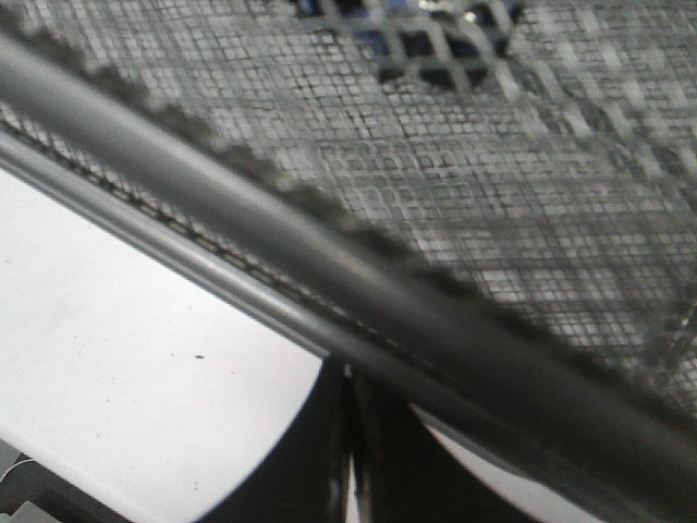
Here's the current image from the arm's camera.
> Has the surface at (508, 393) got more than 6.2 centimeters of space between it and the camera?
yes
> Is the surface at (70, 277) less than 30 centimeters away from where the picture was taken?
yes
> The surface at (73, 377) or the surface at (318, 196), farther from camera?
the surface at (73, 377)
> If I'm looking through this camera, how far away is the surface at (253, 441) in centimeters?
approx. 20.4 centimeters
